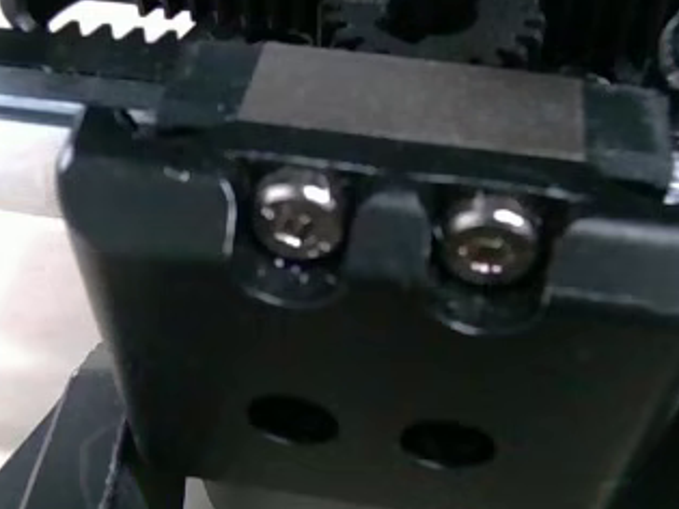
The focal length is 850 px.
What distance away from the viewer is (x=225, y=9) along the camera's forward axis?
6.9 cm

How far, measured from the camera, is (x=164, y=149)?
0.05 metres

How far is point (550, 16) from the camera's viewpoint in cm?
6.9

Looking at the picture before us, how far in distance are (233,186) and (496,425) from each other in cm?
2.2

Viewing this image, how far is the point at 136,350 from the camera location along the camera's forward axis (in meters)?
0.05

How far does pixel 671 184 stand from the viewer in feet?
0.15

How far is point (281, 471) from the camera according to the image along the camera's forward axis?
58mm

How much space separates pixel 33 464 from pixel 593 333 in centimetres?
4.4

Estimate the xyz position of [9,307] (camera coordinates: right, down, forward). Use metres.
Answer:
(-0.046, 0.007, 0.118)

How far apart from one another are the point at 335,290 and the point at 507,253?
0.033 feet

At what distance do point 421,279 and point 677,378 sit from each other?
0.02 m

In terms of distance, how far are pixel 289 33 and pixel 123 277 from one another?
3.0cm

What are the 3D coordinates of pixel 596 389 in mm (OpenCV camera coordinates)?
(15, 8, 51)

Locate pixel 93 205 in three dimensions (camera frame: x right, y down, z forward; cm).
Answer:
(-1.4, -0.3, 4.8)

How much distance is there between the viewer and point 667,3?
6.5cm

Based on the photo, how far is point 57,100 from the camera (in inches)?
2.24

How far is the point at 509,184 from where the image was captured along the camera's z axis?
0.155 feet
